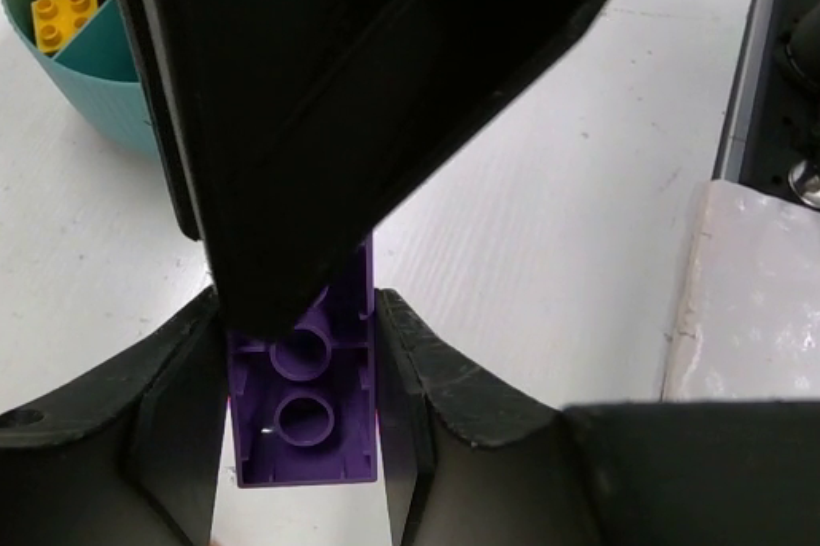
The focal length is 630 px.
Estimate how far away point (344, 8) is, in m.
0.09
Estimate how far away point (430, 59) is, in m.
0.10
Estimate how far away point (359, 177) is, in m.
0.10
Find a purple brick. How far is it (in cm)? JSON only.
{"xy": [304, 398], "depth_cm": 14.4}
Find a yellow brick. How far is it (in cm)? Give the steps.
Pixel: (59, 16)
Endpoints: (34, 28), (92, 14)
Size in the image = √((92 − 34)² + (28 − 14)²) = 60 px
Actual size ≈ 2.8 cm
Distance = focal length × actual size ÷ size in the image = 630 × 2.8 ÷ 60 = 29.4 cm
